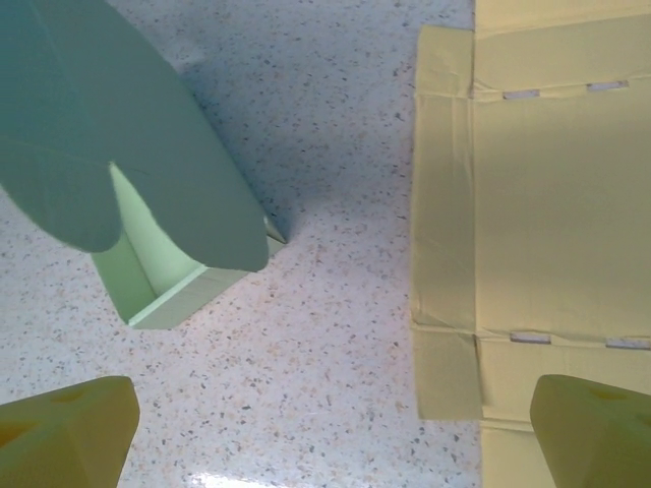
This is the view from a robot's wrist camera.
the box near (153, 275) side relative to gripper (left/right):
left
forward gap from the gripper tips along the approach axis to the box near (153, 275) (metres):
0.18
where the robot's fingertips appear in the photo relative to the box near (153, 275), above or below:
below
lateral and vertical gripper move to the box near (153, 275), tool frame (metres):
left by 0.13, down by 0.07
